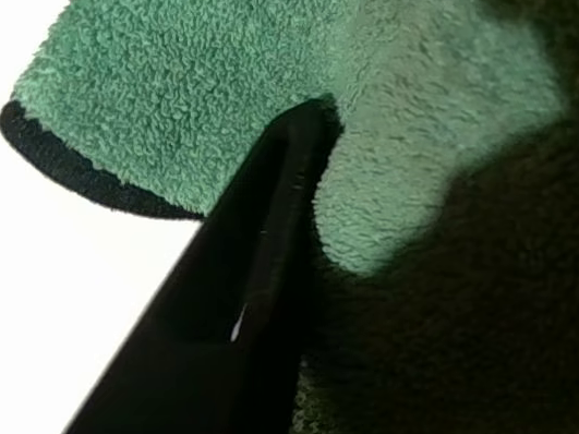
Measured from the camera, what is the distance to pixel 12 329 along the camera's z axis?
215 mm

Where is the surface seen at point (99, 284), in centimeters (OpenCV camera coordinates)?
(-4.8, 1.7, 20.2)

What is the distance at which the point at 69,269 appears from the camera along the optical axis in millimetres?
203

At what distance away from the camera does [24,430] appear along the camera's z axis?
225 millimetres

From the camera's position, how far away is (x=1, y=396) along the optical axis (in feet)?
0.731

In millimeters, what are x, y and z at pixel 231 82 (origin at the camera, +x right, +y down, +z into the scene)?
(-10, -24, 128)

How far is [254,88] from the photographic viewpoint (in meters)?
0.126

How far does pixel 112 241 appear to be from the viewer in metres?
0.197

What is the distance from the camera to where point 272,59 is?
0.123m

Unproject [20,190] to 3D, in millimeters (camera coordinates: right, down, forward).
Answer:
(-67, -8, 199)

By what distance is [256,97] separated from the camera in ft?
0.416

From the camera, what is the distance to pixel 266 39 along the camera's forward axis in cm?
12.1
